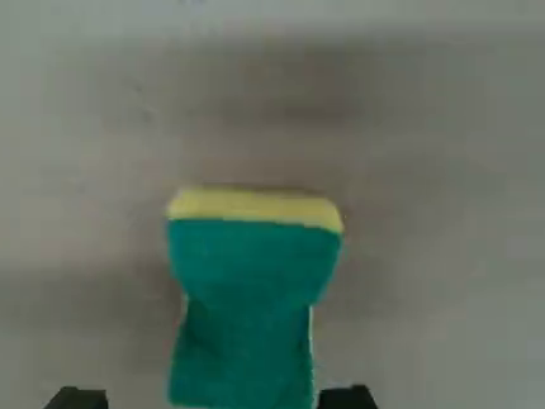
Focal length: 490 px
From the viewpoint of this photo, the surface at (478, 47) is 19cm away.
In the real scene, the surface at (463, 166) and the surface at (478, 47) are separated by 5cm, point to point.
From the viewpoint of this photo, the surface at (413, 227) is 22cm away.
From the look of it, the surface at (226, 248) is 19cm from the camera.
Seen from the camera, the surface at (507, 212) lies at a depth of 22cm.
Going straight from the surface at (226, 248) to the surface at (356, 210) covers 6cm.
